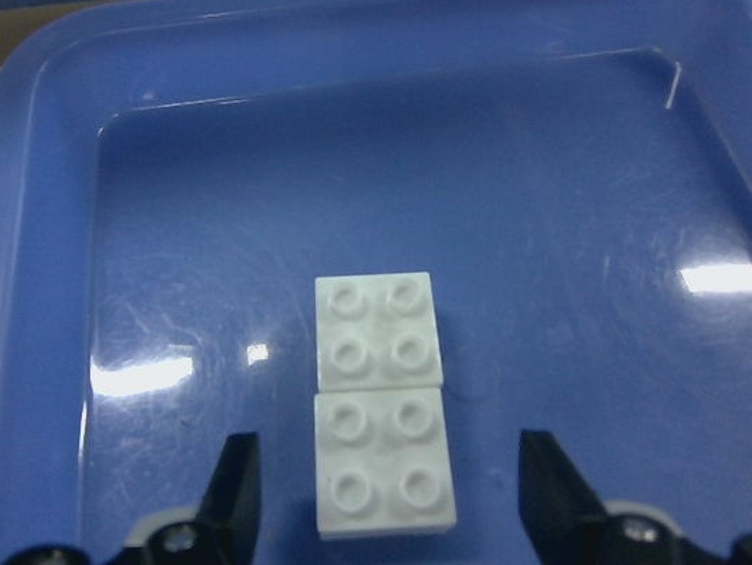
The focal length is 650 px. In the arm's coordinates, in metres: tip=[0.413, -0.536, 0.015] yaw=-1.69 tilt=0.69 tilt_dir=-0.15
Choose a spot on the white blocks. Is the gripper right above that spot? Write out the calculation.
White blocks: at (384, 400)
Where the gripper would land: (388, 464)
Error right in the image ≈ -0.001 m
Error up in the image ≈ 0.015 m
Image right, in the arm's axes = (cos(yaw), sin(yaw)) = (cos(-1.69), sin(-1.69)) = (-0.119, -0.993)
Image up, in the arm's axes = (-sin(yaw), cos(yaw)) = (0.993, -0.119)
Move = error right × image right + error up × image up = -0.001 × (-0.119, -0.993) + 0.015 × (0.993, -0.119) = (0.015, -0.001) m
Goal = tip + move = (0.413, -0.536) + (0.015, -0.001) = (0.428, -0.537) m
Length of the move = √(0.015² + (-0.001)²) = 0.015 m
Lined up (within 0.02 m)? 0.015 < 0.02, so yes
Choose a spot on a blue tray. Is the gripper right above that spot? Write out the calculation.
Blue tray: at (17, 316)
Where the gripper would land: (388, 464)
Error right in the image ≈ -0.096 m
Error up in the image ≈ 0.036 m
Image right, in the arm's axes = (cos(yaw), sin(yaw)) = (cos(-1.69), sin(-1.69)) = (-0.119, -0.993)
Image up, in the arm's axes = (-sin(yaw), cos(yaw)) = (0.993, -0.119)
Move = error right × image right + error up × image up = -0.096 × (-0.119, -0.993) + 0.036 × (0.993, -0.119) = (0.047, 0.091) m
Goal = tip + move = (0.413, -0.536) + (0.047, 0.091) = (0.460, -0.445) m
Length of the move = √(0.047² + 0.091²) = 0.102 m
Lined up (within 0.02 m)? 0.102 ≥ 0.02, so no
